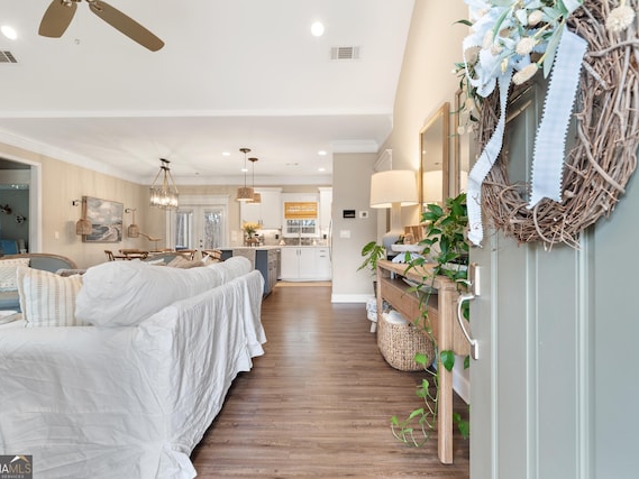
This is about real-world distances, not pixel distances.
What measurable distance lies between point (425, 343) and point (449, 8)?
2498 mm

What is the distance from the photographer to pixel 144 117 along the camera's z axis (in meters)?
4.24

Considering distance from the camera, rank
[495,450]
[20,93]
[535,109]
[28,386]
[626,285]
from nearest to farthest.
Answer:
[626,285], [535,109], [495,450], [28,386], [20,93]

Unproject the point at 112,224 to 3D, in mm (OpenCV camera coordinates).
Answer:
(-4589, -325, 6893)

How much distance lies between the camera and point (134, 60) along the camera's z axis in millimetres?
3555

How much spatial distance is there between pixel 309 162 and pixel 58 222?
4.78 meters

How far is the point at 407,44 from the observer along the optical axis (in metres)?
3.31

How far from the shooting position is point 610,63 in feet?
1.46

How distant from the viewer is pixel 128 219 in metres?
7.60

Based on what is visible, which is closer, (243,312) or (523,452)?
(523,452)

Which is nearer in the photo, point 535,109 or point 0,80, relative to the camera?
point 535,109

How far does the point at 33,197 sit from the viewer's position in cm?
516

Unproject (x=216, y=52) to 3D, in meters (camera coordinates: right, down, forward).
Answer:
(-1.16, -2.10, 3.48)

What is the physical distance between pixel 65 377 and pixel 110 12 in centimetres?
242

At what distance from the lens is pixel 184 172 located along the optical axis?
24.8ft

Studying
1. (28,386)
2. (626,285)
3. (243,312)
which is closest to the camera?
(626,285)

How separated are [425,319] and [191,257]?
4476 millimetres

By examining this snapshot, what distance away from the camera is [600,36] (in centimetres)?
45

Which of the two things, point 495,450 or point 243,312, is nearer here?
point 495,450

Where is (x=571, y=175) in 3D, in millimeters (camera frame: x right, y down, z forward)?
(423, -108, 521)

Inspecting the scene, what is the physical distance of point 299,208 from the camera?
829 cm

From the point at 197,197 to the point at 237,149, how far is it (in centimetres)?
298

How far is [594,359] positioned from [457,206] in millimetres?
900
